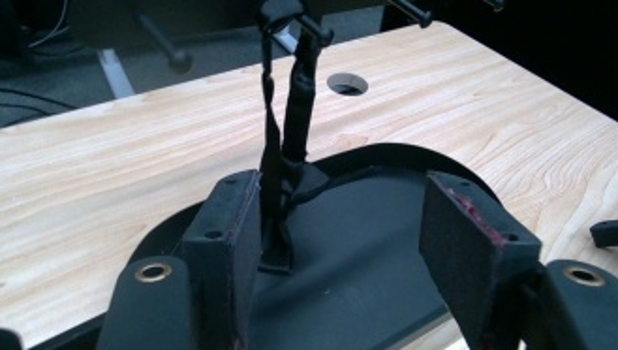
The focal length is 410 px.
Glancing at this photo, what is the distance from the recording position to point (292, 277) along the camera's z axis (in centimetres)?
29.7

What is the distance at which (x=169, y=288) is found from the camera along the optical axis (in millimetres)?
63

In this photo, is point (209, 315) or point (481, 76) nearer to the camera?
point (209, 315)

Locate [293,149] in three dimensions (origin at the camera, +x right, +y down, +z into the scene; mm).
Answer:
(-10, -16, 256)

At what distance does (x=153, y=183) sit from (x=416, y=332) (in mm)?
243

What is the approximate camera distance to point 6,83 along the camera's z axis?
1432 millimetres

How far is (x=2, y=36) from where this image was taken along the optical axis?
127.6 cm

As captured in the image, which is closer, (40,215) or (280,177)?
(280,177)

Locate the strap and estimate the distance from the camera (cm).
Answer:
(273,142), 23.0 cm

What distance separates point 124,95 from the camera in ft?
4.593

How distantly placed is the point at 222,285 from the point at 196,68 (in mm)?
1649

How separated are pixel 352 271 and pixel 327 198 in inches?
2.91

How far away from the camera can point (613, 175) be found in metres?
0.420

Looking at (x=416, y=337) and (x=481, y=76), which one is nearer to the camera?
(x=416, y=337)

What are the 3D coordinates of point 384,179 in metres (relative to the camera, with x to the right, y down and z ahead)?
(0.069, 0.005, 0.379)

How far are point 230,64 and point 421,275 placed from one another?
1.498m

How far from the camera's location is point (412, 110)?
0.467 metres

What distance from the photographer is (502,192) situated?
1.268ft
